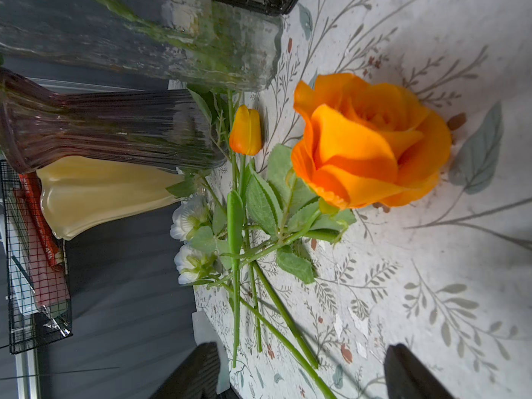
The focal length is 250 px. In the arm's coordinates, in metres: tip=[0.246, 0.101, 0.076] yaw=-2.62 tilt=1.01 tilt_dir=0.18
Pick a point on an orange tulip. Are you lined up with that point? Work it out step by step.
Orange tulip: at (245, 137)
Going straight down, the gripper lands at: (418, 300)
Gap right in the image: about -0.174 m
Gap up in the image: about 0.090 m
Image right, in the arm's axes = (cos(yaw), sin(yaw)) = (cos(-2.62), sin(-2.62)) = (-0.867, -0.498)
Image up, in the arm's axes = (-sin(yaw), cos(yaw)) = (0.498, -0.867)
Move = gap right * image right + gap up * image up = -0.174 * (-0.867, -0.498) + 0.090 * (0.498, -0.867) = (0.196, 0.009) m
Target = tip + move = (0.246, 0.101) + (0.196, 0.009) = (0.442, 0.110) m
Length of the move = sqrt(0.196^2 + 0.009^2) = 0.196 m
Lined up (within 0.02 m)? 0.196 >= 0.02, so no
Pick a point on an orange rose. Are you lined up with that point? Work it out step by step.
Orange rose: at (371, 154)
Going straight down, the gripper lands at: (418, 300)
Gap right in the image: about 0.003 m
Gap up in the image: about 0.070 m
Image right, in the arm's axes = (cos(yaw), sin(yaw)) = (cos(-2.62), sin(-2.62)) = (-0.867, -0.498)
Image up, in the arm's axes = (-sin(yaw), cos(yaw)) = (0.498, -0.867)
Move = gap right * image right + gap up * image up = 0.003 * (-0.867, -0.498) + 0.070 * (0.498, -0.867) = (0.032, -0.062) m
Target = tip + move = (0.246, 0.101) + (0.032, -0.062) = (0.278, 0.039) m
Length of the move = sqrt(0.032^2 + (-0.062)^2) = 0.070 m
Lined up (within 0.02 m)? 0.070 >= 0.02, so no
